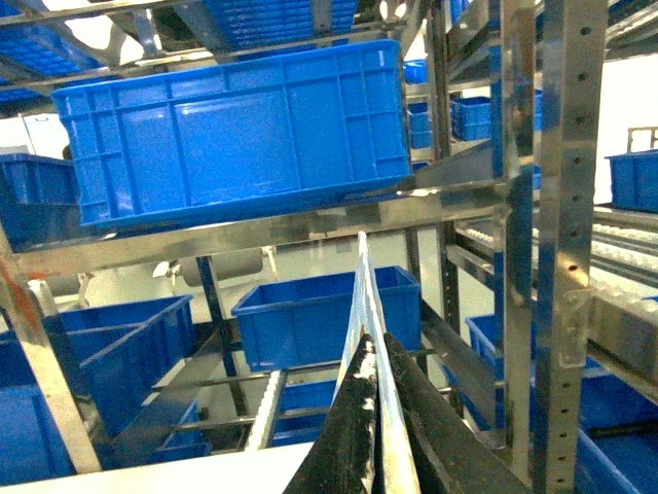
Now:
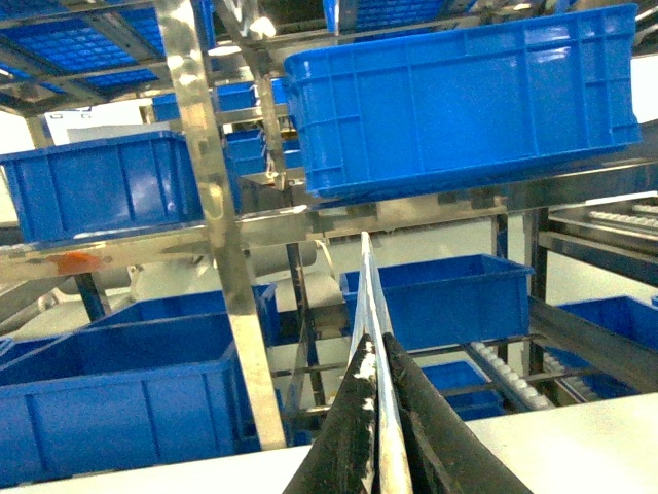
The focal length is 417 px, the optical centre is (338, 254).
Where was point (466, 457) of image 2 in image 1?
on the gripper
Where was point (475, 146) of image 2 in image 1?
[242, 180]
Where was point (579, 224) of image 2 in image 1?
[475, 240]
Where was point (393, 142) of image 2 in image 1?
[160, 176]
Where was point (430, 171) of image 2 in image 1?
[196, 205]
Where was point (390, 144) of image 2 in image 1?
[157, 178]
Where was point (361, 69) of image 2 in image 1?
[122, 106]
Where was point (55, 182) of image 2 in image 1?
out of view
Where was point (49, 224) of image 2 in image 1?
out of view
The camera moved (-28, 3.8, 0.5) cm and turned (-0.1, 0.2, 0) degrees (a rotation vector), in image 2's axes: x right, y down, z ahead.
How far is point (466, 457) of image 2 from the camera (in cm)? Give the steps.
Same point in image 1: it moves with the camera, so can't triangulate
Depth ~ 6.3 cm
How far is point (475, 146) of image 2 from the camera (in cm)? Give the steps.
Same point in image 1: (242, 180)
Lens distortion: small
Corrected for the turn = (242, 180) rotated by (0.1, -0.2, 0) degrees = (240, 179)
Shift in x = 240 - 475 = -235 px
Pixels from centre = 240 - 338 = -98 px
Depth = (focal length * move right - pixels from centre * move ahead) / shift = (417 * (-28) - (-98) * 0.5) / (-235) = (-11676 - (-49)) / (-235) = -11627 / (-235) = 49.5 cm
